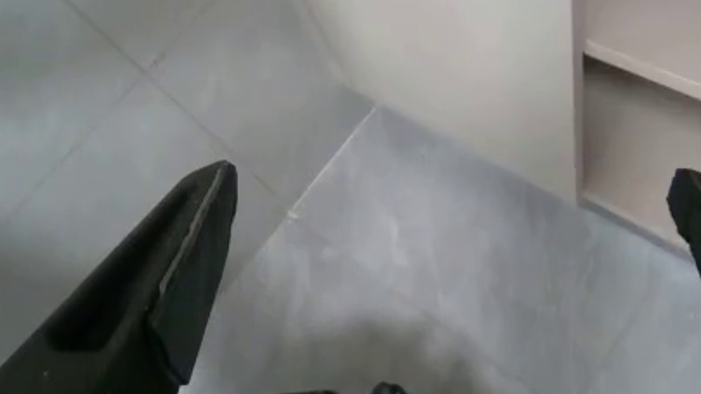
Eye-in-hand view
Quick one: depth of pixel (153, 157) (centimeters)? From the viewpoint of this photo, pixel (153, 157) is 77.2 cm away.
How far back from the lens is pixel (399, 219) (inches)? From the viewpoint of this photo, pixel (399, 219) is 35.9 in away.
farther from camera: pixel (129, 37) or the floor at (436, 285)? In this photo, of pixel (129, 37) and the floor at (436, 285), the more distant one is the floor at (436, 285).
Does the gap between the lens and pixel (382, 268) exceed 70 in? nope
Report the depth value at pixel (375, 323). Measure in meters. Looking through the camera, pixel (375, 323) is about 0.853 m away.
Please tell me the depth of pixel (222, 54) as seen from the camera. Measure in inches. Pixel (222, 54) sits 29.9 in from the camera.
